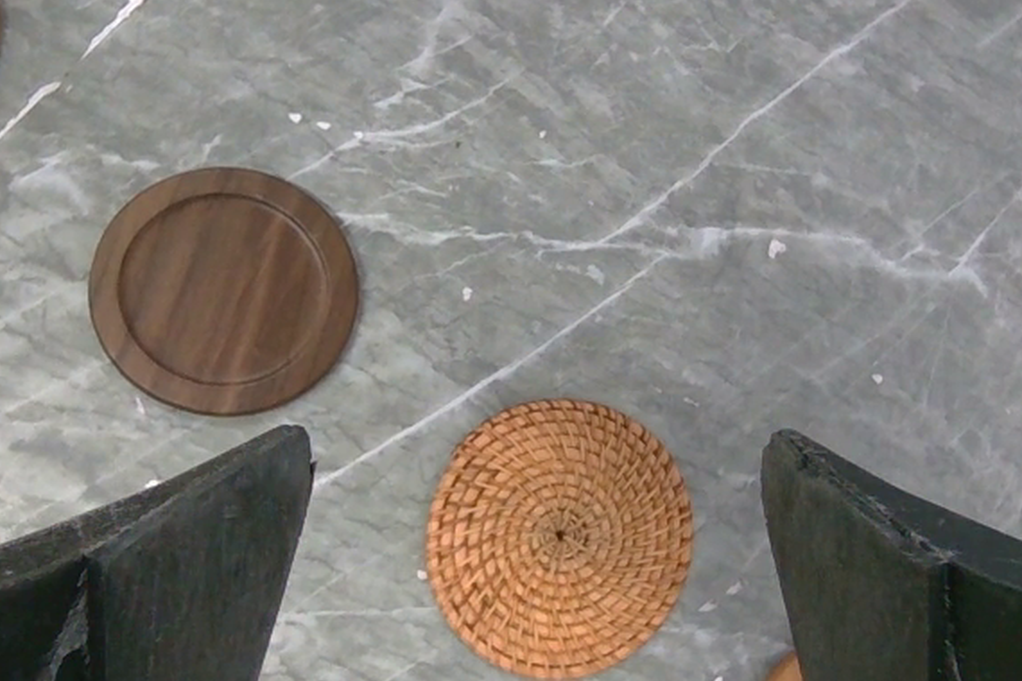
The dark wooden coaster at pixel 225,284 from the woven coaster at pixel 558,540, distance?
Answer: ~155 millimeters
